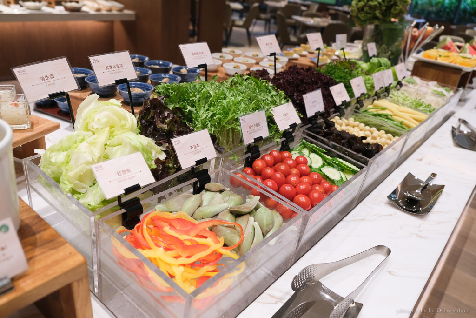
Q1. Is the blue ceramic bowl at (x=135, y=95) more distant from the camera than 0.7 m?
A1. yes

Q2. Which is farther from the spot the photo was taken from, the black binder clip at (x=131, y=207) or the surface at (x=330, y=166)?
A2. surface at (x=330, y=166)

